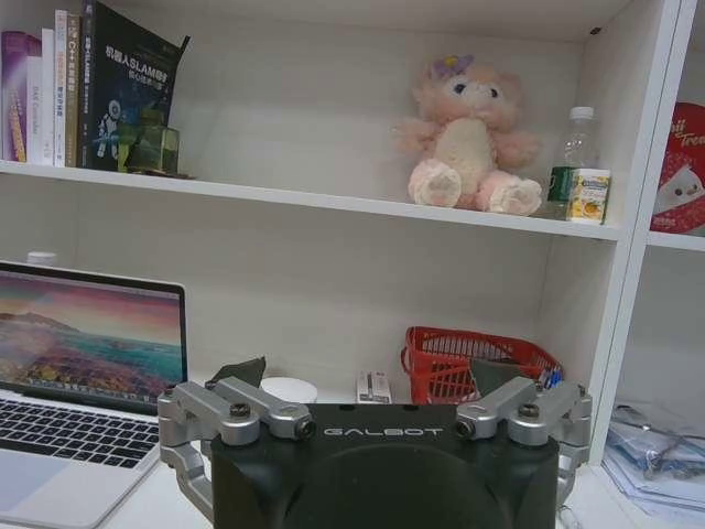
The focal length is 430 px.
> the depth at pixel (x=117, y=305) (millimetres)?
I'd estimate 557 millimeters.
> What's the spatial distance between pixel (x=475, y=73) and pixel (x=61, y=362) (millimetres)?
roughly 769 millimeters
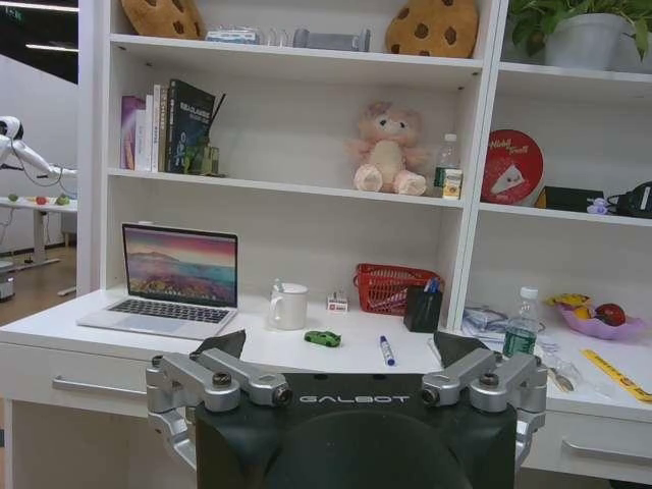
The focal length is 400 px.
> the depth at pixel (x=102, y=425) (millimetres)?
I'd estimate 1104 millimeters.
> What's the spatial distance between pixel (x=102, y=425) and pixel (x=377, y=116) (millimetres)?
roughly 1175 millimeters
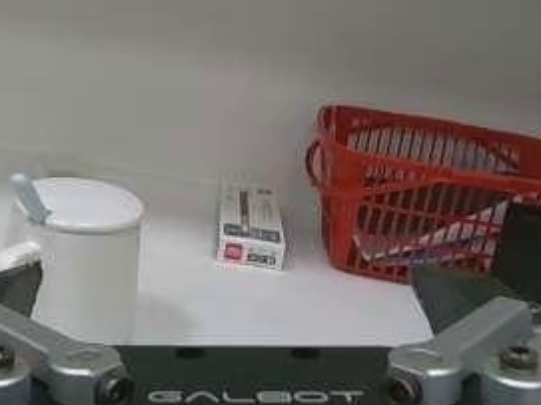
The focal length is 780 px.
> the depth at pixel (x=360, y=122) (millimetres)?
I'd estimate 813 millimeters.
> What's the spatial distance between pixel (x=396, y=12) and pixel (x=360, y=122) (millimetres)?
roughly 117 millimeters
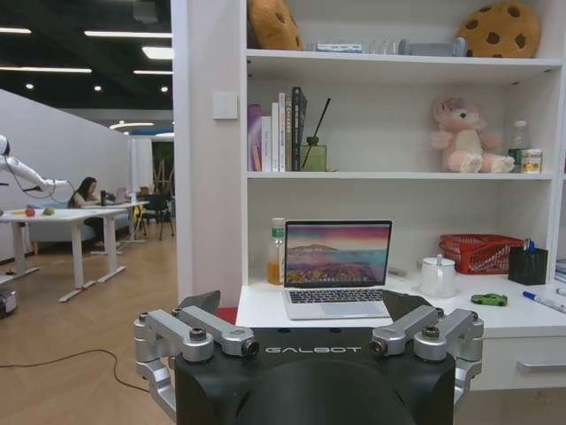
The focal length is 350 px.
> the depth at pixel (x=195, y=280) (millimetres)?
I'd estimate 1304 millimeters.
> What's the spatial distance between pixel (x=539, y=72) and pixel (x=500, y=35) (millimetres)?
roughly 174 millimeters
